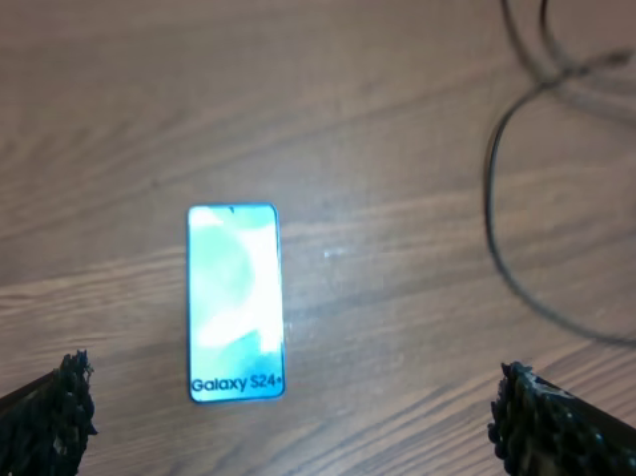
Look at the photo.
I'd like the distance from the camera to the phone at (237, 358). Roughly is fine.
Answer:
34 cm
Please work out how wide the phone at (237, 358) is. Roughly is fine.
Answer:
7 cm
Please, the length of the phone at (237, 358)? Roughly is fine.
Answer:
16 cm
